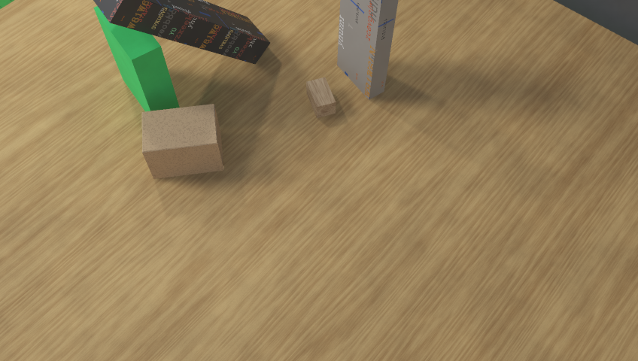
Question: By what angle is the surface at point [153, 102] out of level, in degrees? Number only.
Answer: 90

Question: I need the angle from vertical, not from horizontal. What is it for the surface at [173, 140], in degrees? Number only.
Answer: 90

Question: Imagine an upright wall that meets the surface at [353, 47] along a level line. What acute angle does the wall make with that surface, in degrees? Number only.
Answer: 0

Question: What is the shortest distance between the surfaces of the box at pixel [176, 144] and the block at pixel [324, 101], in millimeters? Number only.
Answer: 109

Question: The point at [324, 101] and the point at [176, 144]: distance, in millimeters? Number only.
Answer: 174

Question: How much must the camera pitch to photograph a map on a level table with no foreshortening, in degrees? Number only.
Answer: 31

